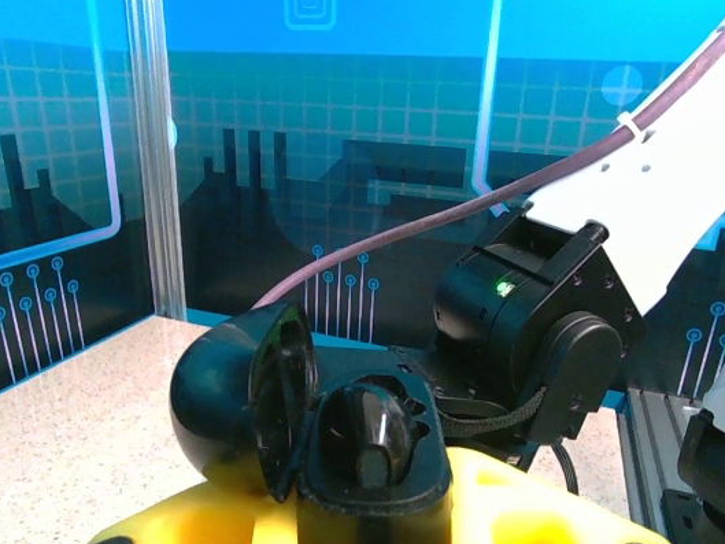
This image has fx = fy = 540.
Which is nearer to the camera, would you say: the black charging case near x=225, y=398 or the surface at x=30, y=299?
The black charging case near x=225, y=398
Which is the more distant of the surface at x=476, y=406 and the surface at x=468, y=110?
The surface at x=468, y=110
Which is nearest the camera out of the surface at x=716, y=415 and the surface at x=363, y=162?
The surface at x=716, y=415
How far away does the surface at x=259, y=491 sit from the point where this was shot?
Around 6.8 centimetres
